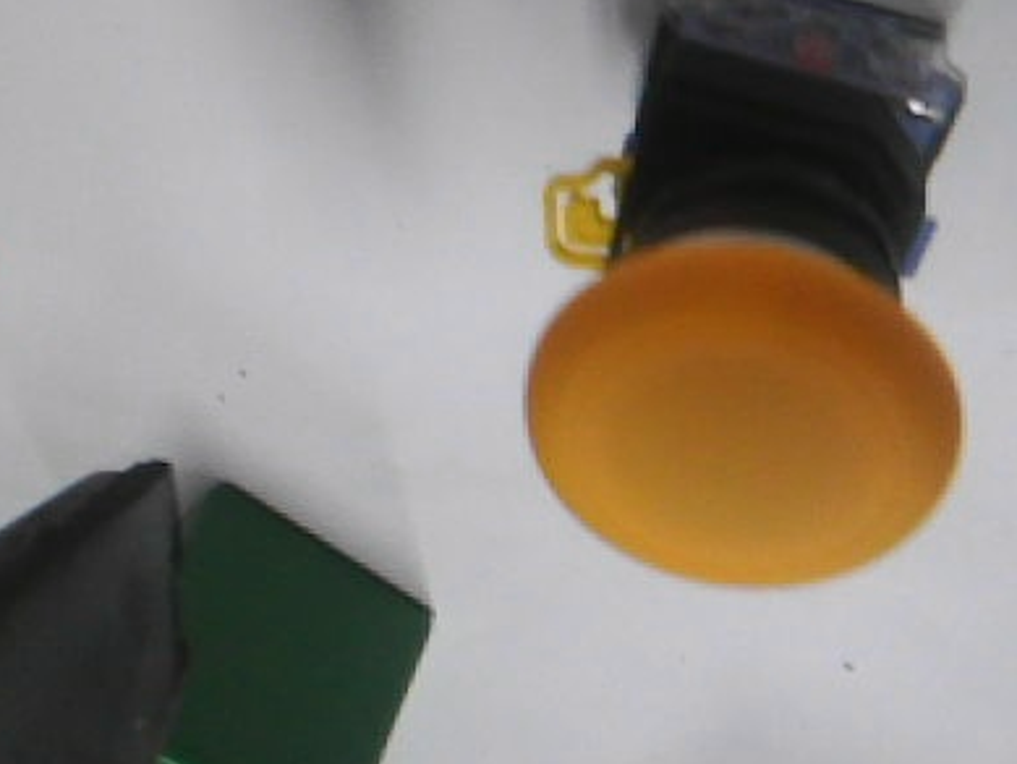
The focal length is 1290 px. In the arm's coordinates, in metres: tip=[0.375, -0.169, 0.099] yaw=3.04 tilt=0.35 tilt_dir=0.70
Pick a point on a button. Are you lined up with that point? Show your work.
Button: pixel (754, 399)
Going straight down, the gripper lands at: (762, 239)
Error right in the picture ≈ 0.008 m
Error up in the picture ≈ 0.031 m, after correcting for the viewing angle (in raw pixels, the point is below the landing spot)
Picture right, in the arm's axes = (cos(yaw), sin(yaw)) = (cos(3.04), sin(3.04)) = (-0.995, 0.101)
Picture up, in the arm's axes = (-sin(yaw), cos(yaw)) = (-0.101, -0.995)
Move = error right × picture right + error up × picture up = 0.008 × (-0.995, 0.101) + 0.031 × (-0.101, -0.995) = (-0.011, -0.030) m
New position = tip + move = (0.375, -0.169) + (-0.011, -0.030) = (0.364, -0.199) m
Distance to move = √((-0.011)² + (-0.030)²) = 0.032 m
Lined up (within 0.02 m)? 0.032 ≥ 0.02, so no
